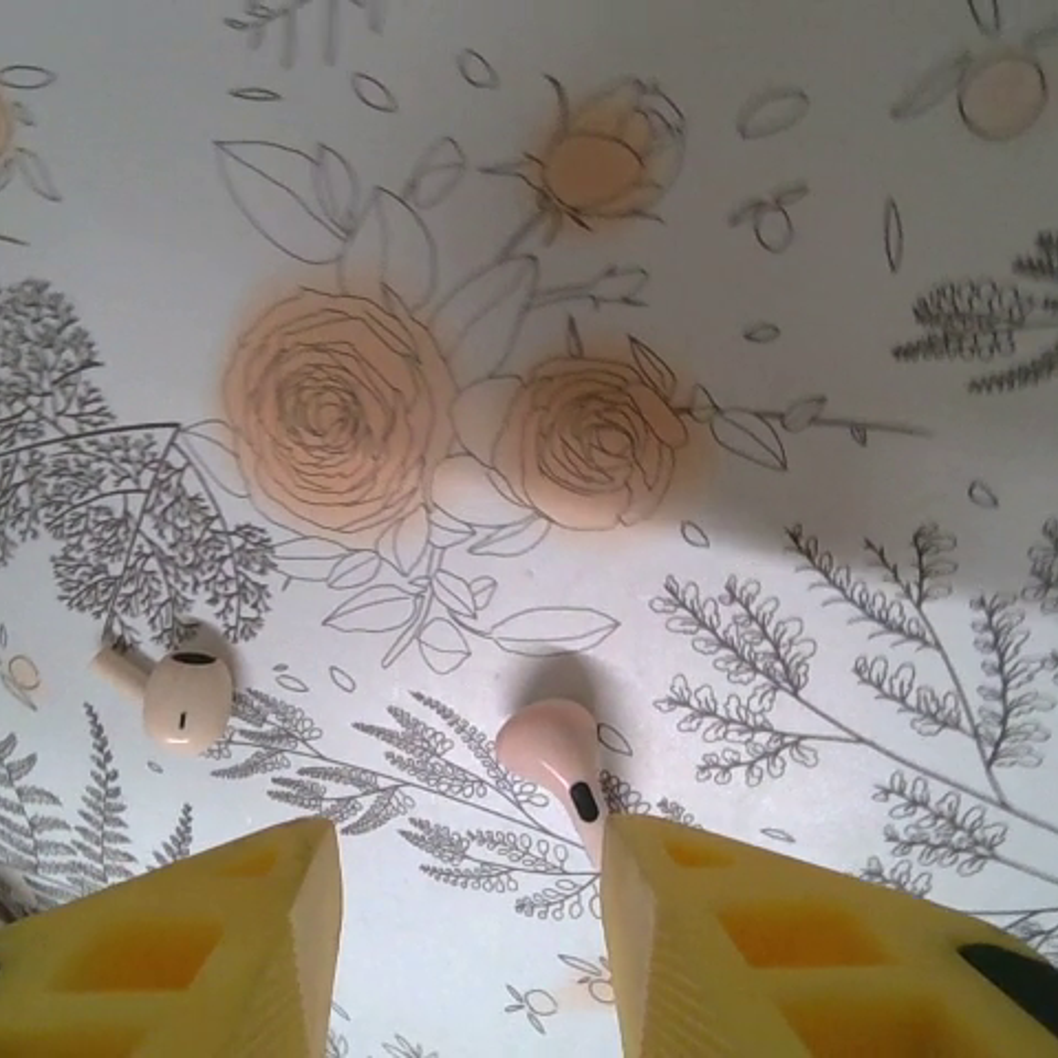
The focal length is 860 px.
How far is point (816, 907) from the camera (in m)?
0.07
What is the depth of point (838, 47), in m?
0.10
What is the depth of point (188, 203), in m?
0.14
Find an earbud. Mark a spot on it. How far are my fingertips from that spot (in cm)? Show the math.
Where the fingertips would meet: at (471, 856), depth ≈ 9.3 cm
Earbud: at (186, 693), depth ≈ 15.0 cm
Forward = object depth - fingertip depth = 15.0 - 9.3 = 5.7 cm
Right of the fingertips ≈ -4.9 cm
Down from the fingertips ≈ -0.7 cm
Distance = √(forward² + right² + down²) = √(5.7² + (-4.9)² + (-0.7)²) = 7.5 cm
